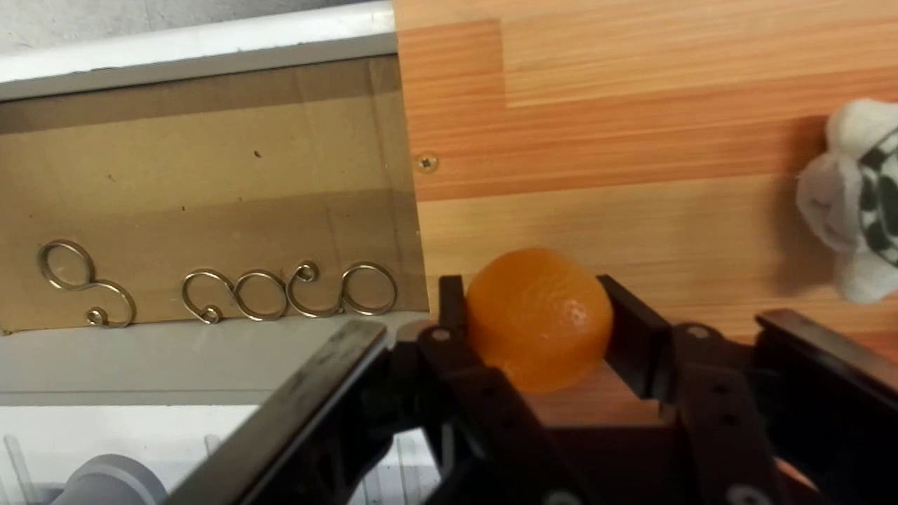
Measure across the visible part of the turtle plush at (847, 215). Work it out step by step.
Real size: about 5.7 cm
Endpoints: (847, 104), (847, 299)
Size in pixels = 299 - 104 = 195 px
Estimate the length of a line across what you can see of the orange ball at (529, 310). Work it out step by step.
Real size: about 4.3 cm
Endpoints: (481, 270), (595, 366)
Size in pixels = sqrt((595 - 481)^2 + (366 - 270)^2) = 149 px
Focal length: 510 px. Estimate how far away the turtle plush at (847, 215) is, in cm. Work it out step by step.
Distance from the camera = focal length * real size / size in pixels = 510 * 5.7 / 195 = 14.9 cm
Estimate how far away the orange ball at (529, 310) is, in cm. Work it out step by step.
Distance from the camera = focal length * real size / size in pixels = 510 * 4.3 / 149 = 14.7 cm
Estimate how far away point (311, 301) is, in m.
0.322
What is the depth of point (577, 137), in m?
0.179
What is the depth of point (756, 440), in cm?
8.5
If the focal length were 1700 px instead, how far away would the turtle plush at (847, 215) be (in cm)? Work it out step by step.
Distance from the camera = focal length * real size / size in pixels = 1700 * 5.7 / 195 = 49.7 cm
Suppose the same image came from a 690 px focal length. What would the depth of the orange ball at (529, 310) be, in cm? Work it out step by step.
Distance from the camera = focal length * real size / size in pixels = 690 * 4.3 / 149 = 19.9 cm
